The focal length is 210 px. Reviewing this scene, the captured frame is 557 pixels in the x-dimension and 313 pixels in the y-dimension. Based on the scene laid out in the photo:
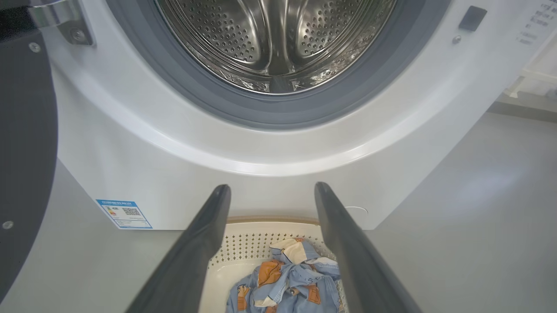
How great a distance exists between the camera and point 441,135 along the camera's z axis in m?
0.298

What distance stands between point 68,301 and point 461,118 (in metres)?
0.693

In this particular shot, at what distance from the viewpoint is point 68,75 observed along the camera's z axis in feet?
0.662

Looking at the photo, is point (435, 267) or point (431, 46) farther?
point (435, 267)

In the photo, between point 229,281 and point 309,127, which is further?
point 229,281

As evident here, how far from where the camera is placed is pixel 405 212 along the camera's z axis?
0.560 m

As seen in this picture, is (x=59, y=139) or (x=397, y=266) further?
(x=397, y=266)

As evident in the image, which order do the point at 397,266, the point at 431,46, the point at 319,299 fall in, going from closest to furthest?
the point at 431,46 → the point at 319,299 → the point at 397,266

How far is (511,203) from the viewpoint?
2.072ft

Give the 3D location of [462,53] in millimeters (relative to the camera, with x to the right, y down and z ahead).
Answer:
(208, -109, 230)

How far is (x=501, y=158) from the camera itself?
79.8 centimetres

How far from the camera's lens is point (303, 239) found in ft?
1.325

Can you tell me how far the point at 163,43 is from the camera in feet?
0.683

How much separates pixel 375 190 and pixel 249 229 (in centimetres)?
23.8

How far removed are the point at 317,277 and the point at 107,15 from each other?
16.01 inches

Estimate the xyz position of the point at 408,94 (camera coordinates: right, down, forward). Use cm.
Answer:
(16.5, -7.0, 26.7)

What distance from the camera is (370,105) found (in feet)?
0.907

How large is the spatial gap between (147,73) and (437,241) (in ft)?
2.220

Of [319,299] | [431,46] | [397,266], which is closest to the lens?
[431,46]

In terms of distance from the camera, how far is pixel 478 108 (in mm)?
267

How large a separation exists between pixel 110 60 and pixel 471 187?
93.0 centimetres

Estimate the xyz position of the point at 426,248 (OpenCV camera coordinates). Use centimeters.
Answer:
(35.2, 23.4, 49.5)

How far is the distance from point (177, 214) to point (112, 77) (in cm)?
25.4
